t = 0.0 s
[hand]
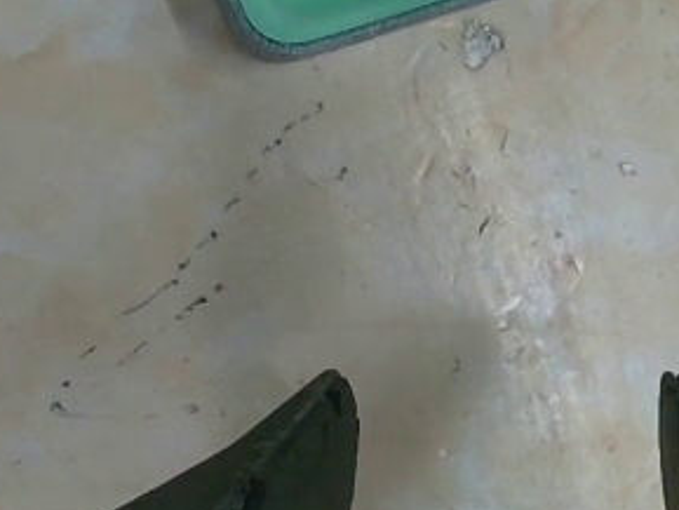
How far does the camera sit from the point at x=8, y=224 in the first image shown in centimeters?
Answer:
16
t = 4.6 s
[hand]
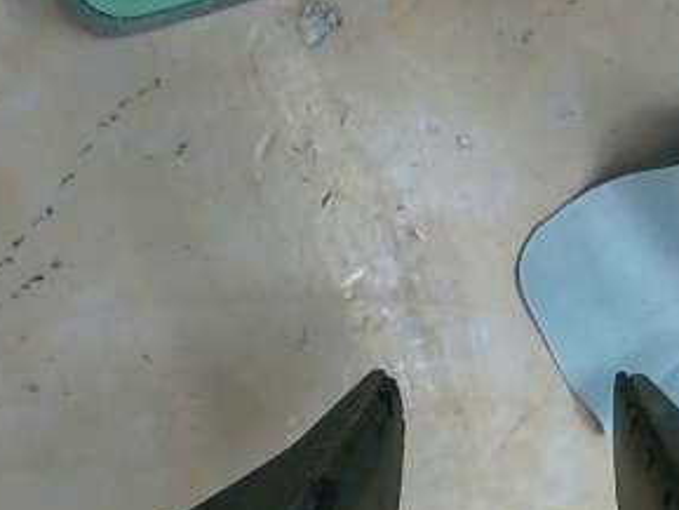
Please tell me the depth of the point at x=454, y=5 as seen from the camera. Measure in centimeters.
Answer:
19
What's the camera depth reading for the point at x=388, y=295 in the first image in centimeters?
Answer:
17
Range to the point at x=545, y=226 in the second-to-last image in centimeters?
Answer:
18
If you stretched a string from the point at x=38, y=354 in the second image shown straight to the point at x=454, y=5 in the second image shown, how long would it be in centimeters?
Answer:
10
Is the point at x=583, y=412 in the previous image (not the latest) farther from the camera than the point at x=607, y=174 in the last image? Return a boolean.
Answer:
false
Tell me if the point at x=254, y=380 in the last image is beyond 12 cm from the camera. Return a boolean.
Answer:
true
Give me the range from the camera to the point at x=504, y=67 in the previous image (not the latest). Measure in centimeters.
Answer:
17
